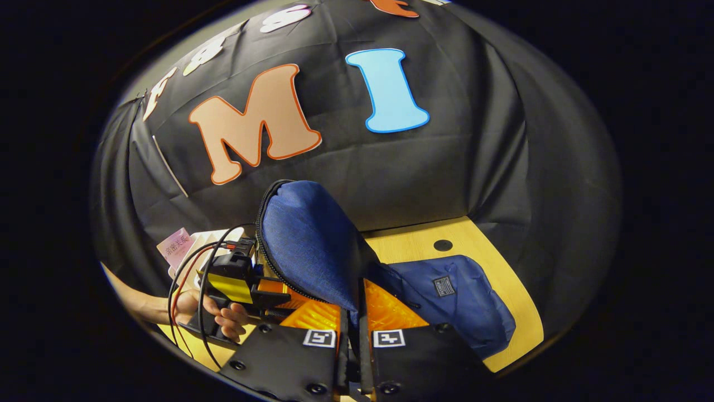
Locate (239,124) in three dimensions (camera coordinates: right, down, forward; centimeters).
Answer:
(-31.0, -24.6, 35.0)

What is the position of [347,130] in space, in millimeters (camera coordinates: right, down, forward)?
(-21, -205, 396)

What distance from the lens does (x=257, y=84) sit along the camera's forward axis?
0.992ft

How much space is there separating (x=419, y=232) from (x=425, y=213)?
2.90 inches

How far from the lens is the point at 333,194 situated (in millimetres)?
488

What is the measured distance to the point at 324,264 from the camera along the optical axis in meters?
0.103

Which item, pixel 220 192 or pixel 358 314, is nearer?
pixel 358 314

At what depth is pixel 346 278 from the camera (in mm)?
106

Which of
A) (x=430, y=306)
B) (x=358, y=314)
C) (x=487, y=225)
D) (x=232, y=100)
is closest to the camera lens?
(x=358, y=314)

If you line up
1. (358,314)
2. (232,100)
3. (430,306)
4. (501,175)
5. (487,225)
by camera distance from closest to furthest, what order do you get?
(358,314), (430,306), (232,100), (501,175), (487,225)

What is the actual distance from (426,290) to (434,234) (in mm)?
261

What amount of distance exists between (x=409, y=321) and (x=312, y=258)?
72 mm

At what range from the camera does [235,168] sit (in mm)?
419

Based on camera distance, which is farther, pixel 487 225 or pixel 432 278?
pixel 487 225

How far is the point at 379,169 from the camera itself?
449mm

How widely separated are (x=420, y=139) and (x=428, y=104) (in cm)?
11.0

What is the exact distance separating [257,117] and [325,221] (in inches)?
16.38

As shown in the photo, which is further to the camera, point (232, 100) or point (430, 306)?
point (232, 100)

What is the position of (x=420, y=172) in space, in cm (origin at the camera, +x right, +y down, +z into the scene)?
(17.2, -10.1, 45.0)

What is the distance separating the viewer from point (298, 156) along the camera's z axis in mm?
426

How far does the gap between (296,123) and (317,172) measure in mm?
157

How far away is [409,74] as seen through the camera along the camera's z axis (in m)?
0.312

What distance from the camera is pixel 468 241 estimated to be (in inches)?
17.06
